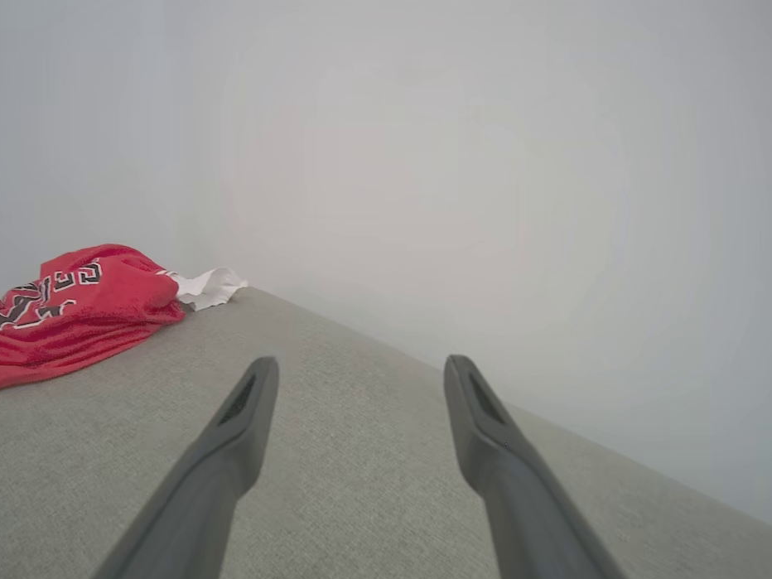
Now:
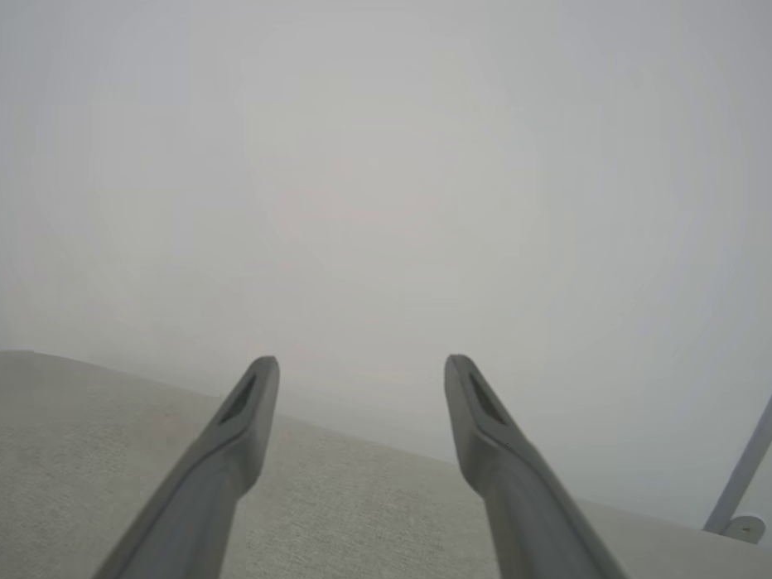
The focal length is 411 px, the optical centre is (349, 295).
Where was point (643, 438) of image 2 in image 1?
out of view
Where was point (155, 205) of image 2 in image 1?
[369, 156]
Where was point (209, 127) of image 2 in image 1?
[440, 78]
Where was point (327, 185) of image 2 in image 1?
[568, 148]
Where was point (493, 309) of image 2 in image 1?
[757, 316]
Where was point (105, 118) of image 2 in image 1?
[334, 65]
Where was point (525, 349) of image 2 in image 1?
out of view
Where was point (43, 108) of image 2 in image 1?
[276, 55]
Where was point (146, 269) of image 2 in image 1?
[348, 218]
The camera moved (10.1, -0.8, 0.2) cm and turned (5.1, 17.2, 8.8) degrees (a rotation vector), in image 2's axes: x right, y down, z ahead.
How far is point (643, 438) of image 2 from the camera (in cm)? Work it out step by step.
Same point in image 1: out of view, so can't triangulate
Depth ≈ 48.7 cm
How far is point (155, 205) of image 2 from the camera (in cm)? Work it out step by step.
Same point in image 1: (369, 156)
Lens distortion: small
Corrected for the turn = (369, 156) rotated by (-5.1, -17.2, -8.8) degrees = (226, 199)
Parallax in x = 226 - 155 = 71 px
Pixels from centre = 226 - 349 = -123 px
Depth = (focal length · move right - pixels from centre · move ahead) / parallax = (411 · 10.1 - (-123) · 0.2) / 71 = (4151.1 - (-24.6)) / 71 = 4175.7 / 71 = 58.8 cm
